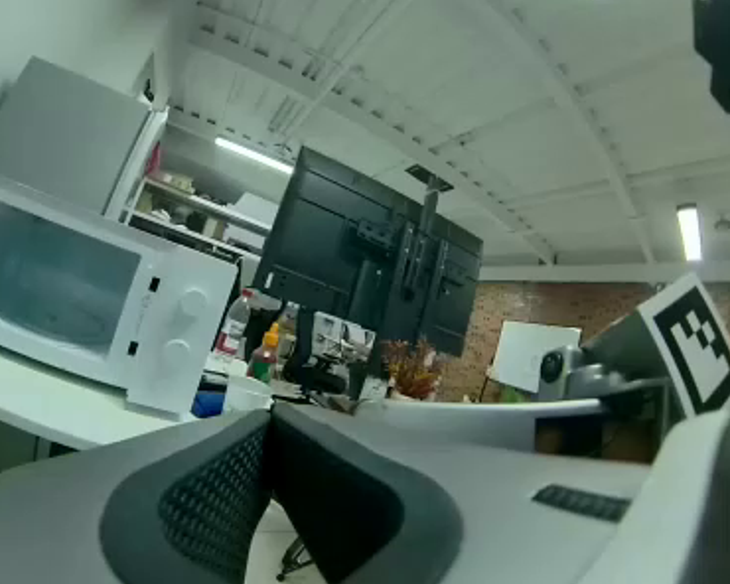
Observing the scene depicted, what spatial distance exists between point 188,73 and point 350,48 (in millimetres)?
1653

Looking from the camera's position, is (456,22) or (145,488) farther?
(456,22)

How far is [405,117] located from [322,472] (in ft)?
10.030

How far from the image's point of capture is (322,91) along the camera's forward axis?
228.3 centimetres

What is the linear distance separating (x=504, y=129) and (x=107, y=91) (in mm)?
2909

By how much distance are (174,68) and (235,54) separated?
537 mm

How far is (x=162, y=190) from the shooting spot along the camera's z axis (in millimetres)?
2729

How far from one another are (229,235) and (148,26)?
235.3 cm

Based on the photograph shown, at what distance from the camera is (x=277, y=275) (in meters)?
1.192

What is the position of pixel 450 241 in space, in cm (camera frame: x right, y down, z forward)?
(46.9, -26.5, 165.9)

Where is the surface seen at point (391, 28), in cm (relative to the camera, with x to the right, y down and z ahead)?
(31.3, -179.1, 169.5)

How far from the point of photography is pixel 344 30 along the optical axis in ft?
5.718

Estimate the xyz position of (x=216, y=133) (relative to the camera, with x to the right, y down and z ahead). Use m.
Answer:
(-1.741, -1.996, 3.049)

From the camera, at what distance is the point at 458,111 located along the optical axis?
2.399 m

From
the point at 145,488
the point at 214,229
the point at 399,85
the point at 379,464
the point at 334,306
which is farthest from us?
the point at 214,229

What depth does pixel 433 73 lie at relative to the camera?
205.0 centimetres

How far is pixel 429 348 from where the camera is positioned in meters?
1.099

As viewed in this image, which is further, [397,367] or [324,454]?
[397,367]

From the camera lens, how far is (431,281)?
1.498 metres

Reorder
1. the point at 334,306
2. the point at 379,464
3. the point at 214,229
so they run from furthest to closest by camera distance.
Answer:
1. the point at 214,229
2. the point at 334,306
3. the point at 379,464

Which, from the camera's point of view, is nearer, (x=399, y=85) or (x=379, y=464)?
(x=379, y=464)

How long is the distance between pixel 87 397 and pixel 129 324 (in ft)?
0.412

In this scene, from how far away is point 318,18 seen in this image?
1.648 meters
